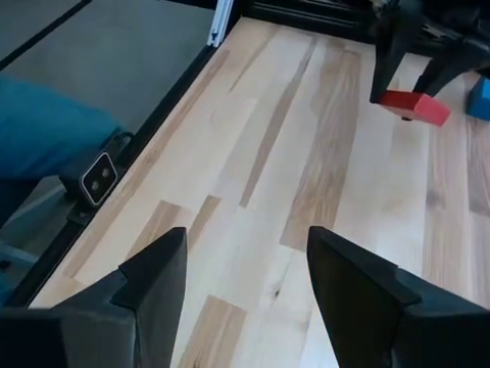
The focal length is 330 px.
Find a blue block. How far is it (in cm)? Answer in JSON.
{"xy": [489, 93], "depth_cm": 42.0}
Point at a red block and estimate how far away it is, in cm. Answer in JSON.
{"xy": [417, 106], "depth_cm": 25.8}
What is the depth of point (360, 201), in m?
0.36
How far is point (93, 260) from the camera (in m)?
0.31
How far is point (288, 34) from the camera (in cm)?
55.4
